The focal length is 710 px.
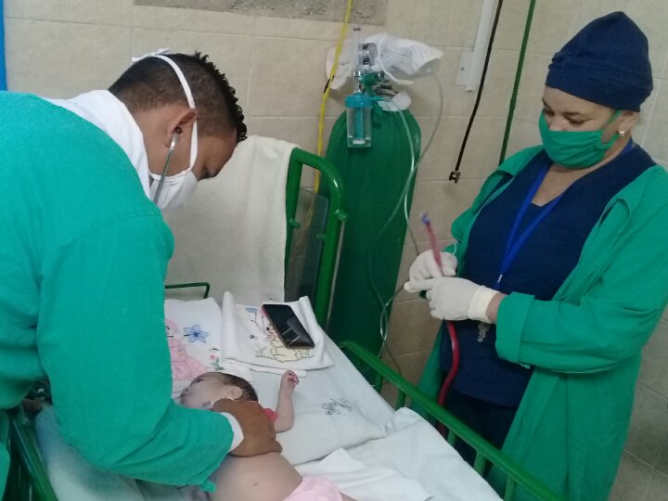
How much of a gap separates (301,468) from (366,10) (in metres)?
1.65

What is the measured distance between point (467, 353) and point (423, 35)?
4.38 ft

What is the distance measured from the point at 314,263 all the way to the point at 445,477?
1.01m

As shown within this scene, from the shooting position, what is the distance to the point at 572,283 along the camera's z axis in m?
1.84

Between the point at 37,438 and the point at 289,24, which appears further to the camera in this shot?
the point at 289,24

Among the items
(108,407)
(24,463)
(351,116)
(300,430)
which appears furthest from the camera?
(351,116)

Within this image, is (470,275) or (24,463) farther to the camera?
(470,275)

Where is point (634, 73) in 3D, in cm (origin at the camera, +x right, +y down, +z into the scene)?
(74, -44, 178)

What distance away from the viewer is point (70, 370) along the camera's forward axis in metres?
1.04

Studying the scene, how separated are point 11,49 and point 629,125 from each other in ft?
5.62

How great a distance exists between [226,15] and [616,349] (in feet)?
5.08

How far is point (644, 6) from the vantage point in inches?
103

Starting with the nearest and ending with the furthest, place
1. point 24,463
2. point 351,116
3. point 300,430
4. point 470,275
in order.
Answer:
1. point 24,463
2. point 300,430
3. point 470,275
4. point 351,116

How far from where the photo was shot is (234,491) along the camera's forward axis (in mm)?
1540

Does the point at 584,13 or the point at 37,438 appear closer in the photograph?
the point at 37,438

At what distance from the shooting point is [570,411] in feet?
6.23

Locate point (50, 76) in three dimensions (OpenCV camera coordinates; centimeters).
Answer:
(-85, -52, 209)

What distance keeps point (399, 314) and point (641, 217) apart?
1587 millimetres

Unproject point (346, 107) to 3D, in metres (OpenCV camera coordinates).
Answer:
(0.04, -0.51, 2.50)

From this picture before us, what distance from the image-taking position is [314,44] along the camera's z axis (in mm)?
2511

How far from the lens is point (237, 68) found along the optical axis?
94.2 inches

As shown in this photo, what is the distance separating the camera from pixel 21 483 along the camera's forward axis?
1552 mm

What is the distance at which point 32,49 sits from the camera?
204 centimetres
